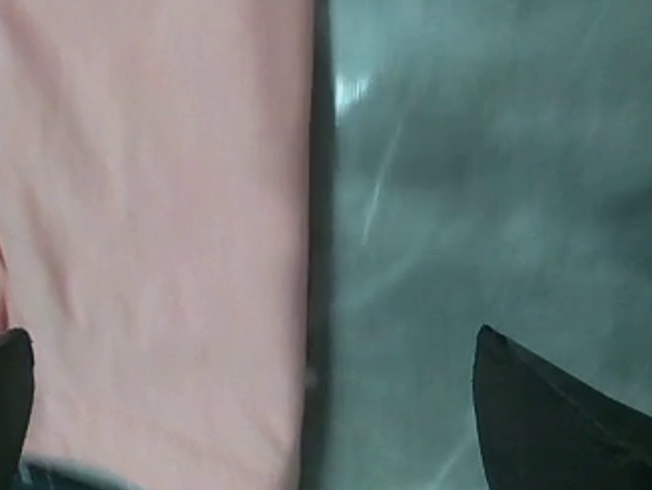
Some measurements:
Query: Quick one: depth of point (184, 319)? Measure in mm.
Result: 235 millimetres.
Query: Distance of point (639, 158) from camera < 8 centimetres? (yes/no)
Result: No.
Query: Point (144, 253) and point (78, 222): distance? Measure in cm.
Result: 2.5 centimetres.
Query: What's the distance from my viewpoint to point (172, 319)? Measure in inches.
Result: 9.4 inches.
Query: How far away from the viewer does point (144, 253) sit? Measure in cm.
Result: 23.3 centimetres.
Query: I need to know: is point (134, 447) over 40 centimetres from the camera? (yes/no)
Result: No.
